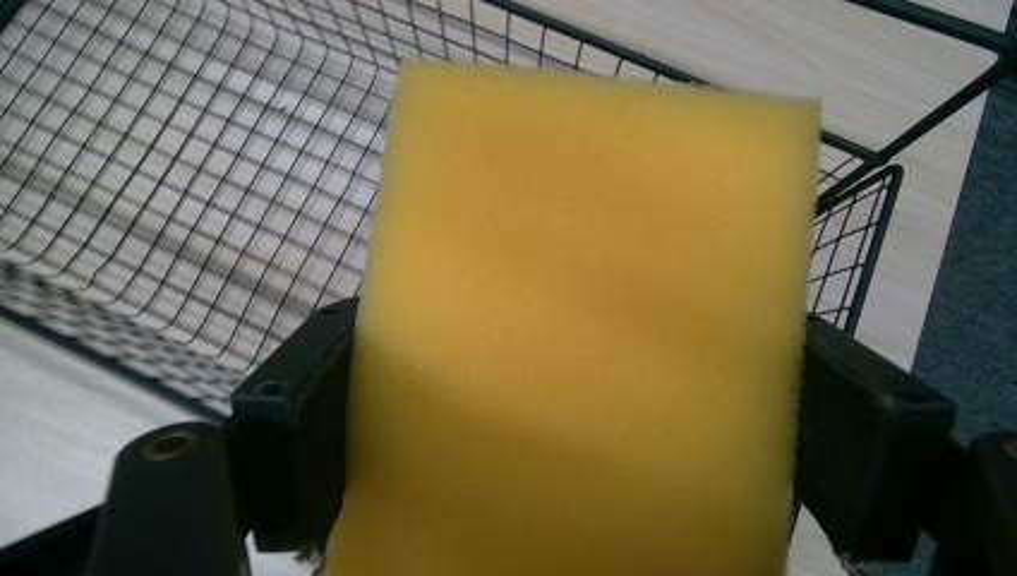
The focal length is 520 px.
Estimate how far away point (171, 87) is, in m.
0.24
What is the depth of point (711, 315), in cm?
7.8
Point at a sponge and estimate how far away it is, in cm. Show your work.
Location: (588, 325)
Opposite edges: (359, 317), (801, 348)
Apparent size = sqrt((801 - 359)^2 + (348 - 317)^2) = 443 px
True size ≈ 6.8 cm
Depth = focal length * true size / apparent size = 520 * 6.8 / 443 = 8.0 cm
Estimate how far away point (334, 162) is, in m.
0.23
